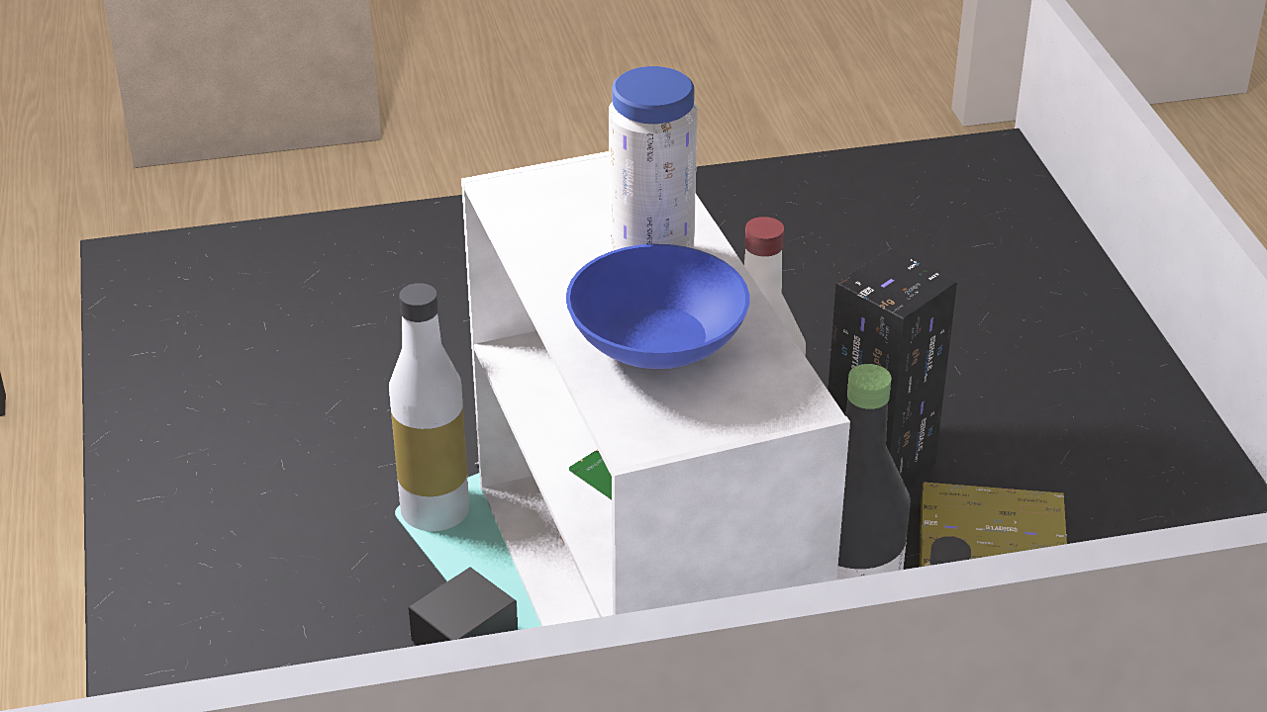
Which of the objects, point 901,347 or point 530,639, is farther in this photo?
point 901,347

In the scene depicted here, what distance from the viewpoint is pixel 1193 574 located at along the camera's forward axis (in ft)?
3.334

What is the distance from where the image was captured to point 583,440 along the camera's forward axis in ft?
5.272

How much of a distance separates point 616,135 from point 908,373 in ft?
1.351

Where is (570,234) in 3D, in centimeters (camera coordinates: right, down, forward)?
(-4.7, -9.1, 155.1)

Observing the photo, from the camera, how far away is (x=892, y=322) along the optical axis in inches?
66.41

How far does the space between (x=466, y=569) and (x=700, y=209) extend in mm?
355

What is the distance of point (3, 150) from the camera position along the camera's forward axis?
3.371m

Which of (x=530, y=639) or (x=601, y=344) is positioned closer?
(x=530, y=639)

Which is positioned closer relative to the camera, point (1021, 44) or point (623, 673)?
point (623, 673)

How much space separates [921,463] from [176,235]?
2.680 ft

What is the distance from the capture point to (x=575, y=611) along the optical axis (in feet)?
5.518

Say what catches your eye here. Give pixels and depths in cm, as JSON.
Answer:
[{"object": "bottle", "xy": [428, 419], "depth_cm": 169.0}, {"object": "jar", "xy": [652, 158], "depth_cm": 143.0}]

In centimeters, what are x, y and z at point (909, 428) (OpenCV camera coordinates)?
(23.7, 6.3, 176.9)

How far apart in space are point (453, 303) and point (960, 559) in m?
0.680

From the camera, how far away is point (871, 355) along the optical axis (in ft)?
5.655

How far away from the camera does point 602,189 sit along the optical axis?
1.600 metres

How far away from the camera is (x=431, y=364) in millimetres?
1672
